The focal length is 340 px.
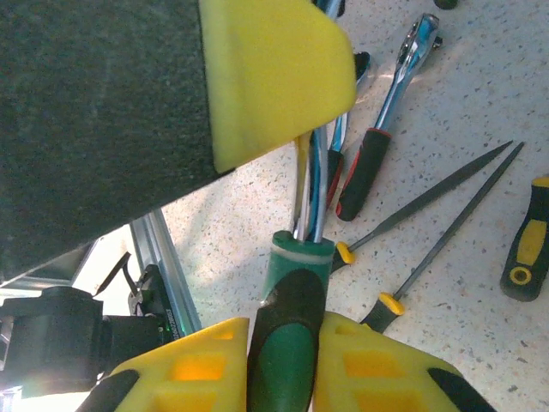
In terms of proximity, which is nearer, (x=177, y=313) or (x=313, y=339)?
(x=313, y=339)

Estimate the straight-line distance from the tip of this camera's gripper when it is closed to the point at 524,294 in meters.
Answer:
0.13

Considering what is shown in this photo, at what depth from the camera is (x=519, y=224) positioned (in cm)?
17.4

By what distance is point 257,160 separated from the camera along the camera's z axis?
1.119 ft

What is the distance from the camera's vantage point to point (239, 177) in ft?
1.17

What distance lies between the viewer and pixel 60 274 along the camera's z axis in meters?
0.61

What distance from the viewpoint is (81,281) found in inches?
24.26

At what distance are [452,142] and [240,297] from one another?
0.693 feet

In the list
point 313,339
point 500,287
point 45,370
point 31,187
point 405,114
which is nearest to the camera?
point 31,187

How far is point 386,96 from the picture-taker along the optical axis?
9.95 inches

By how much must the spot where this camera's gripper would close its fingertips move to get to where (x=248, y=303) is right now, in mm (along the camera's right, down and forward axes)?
(-26, 48, 204)

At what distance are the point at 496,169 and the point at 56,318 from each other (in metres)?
0.34

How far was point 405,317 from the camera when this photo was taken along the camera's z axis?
20.2cm

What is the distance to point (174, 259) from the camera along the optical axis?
1.320 feet

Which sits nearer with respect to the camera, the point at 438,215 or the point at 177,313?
the point at 438,215

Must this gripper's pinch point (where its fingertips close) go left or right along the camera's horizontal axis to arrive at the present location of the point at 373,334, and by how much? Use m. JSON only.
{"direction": "right", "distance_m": 0.021}

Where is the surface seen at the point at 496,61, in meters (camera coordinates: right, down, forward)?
(0.135, -0.090, 0.203)

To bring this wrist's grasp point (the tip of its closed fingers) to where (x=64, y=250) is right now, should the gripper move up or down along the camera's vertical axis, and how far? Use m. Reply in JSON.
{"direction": "up", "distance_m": 0.029}

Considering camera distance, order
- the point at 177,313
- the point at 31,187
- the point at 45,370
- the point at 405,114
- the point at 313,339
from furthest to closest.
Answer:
1. the point at 177,313
2. the point at 45,370
3. the point at 405,114
4. the point at 313,339
5. the point at 31,187

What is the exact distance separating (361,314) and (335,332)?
15.4 cm

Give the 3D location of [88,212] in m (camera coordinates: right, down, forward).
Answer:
(-0.026, 0.000, 0.046)

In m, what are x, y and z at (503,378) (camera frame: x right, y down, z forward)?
(0.111, 0.082, 0.162)

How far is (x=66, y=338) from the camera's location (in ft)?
0.91

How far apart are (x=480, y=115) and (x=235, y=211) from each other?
8.91 inches

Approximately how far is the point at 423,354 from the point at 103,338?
0.32m

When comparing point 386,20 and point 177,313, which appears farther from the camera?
point 177,313

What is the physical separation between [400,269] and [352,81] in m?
0.17
